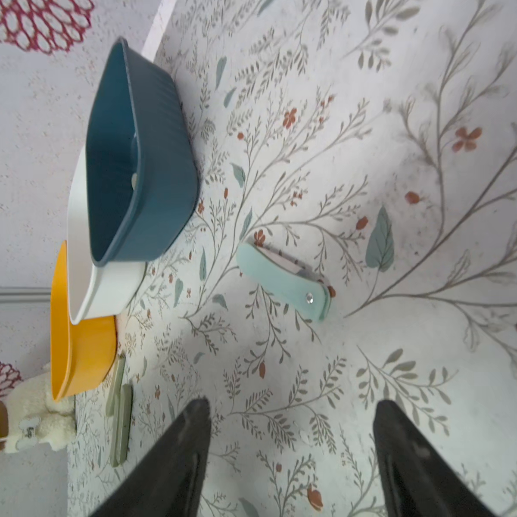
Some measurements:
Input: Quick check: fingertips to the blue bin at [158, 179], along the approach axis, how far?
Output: I'd say 20.5 cm.
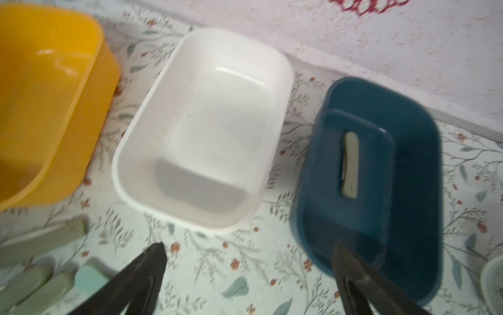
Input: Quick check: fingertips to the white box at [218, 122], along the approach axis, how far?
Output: I'd say 20.8 cm.
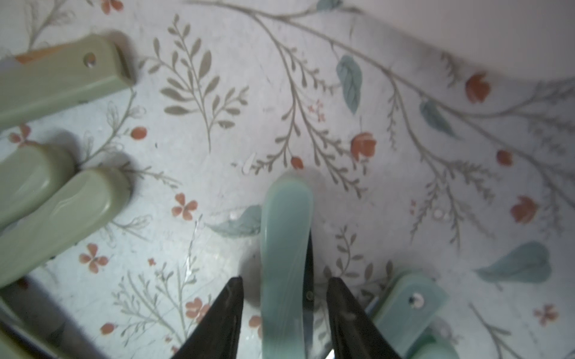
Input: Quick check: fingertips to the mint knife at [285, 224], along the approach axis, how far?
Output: I'd say 0.7 cm.
